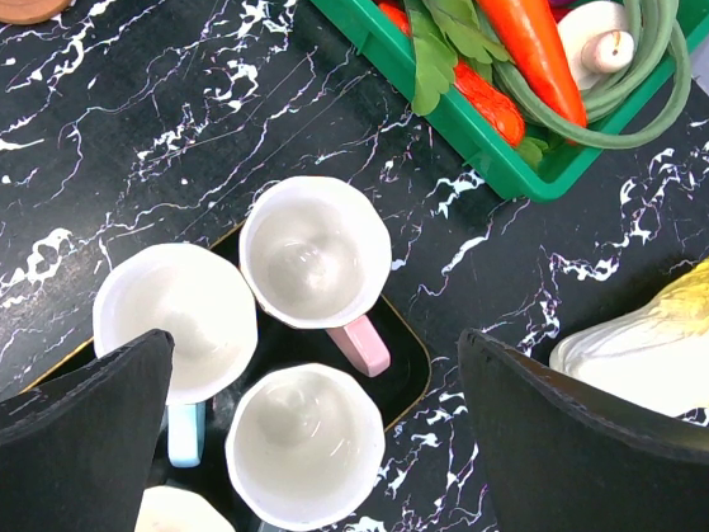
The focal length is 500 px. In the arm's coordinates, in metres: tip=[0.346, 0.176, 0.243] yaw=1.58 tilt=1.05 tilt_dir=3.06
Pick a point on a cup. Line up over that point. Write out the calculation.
Cup: at (315, 259)
Spot straight below the gripper: (272, 358)
Offset right in the picture ~ 0.019 m
Offset up in the picture ~ 0.055 m
Picture right, in the arm's axes = (cos(yaw), sin(yaw)) = (cos(1.58), sin(1.58)) = (-0.009, 1.000)
Picture up, in the arm's axes = (-sin(yaw), cos(yaw)) = (-1.000, -0.009)
Move = offset right * picture right + offset up * picture up = 0.019 * (-0.009, 1.000) + 0.055 * (-1.000, -0.009) = (-0.055, 0.019) m
Goal = tip + move = (0.346, 0.176) + (-0.055, 0.019) = (0.291, 0.195) m
Length of the move = sqrt((-0.055)**2 + 0.019**2) = 0.058 m
Already lined up (within 0.02 m)? 0.058 >= 0.02, so no
